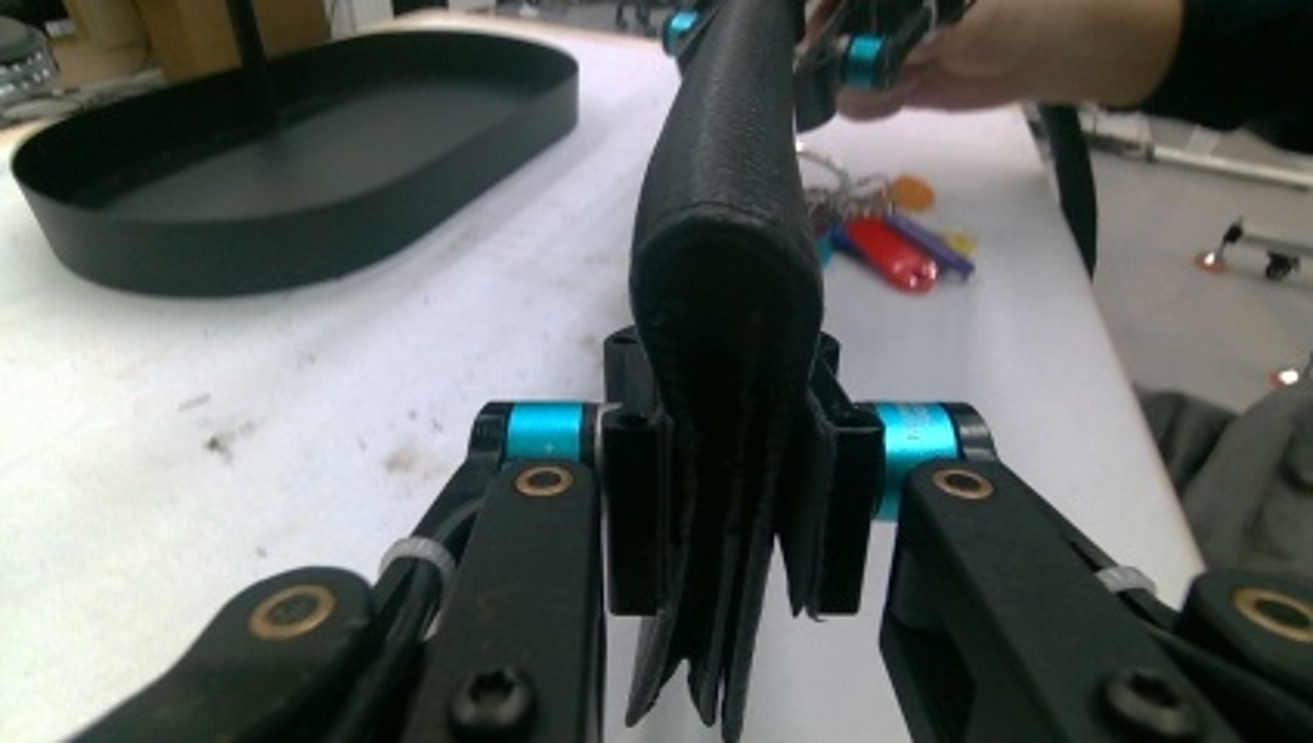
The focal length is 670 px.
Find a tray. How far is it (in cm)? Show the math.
Location: (239, 184)
Edges: (40, 222), (576, 107)
Apparent size = √((576 − 40)² + (222 − 107)²) = 548 px
Actual size ≈ 24.4 cm
Depth = focal length × actual size / apparent size = 670 × 24.4 / 548 = 29.8 cm
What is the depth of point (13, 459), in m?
0.176
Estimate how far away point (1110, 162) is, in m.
2.206
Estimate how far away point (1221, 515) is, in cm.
28.8
